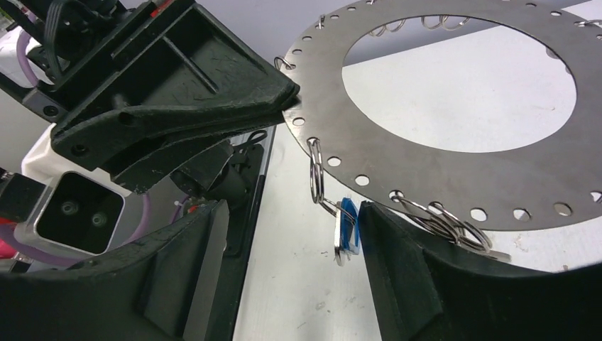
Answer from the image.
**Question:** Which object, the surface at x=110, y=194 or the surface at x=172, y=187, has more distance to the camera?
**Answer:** the surface at x=172, y=187

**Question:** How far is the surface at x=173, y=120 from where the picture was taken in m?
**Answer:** approx. 0.138 m

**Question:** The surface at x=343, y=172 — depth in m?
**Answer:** approx. 0.096 m

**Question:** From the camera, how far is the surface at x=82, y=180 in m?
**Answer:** approx. 0.186 m

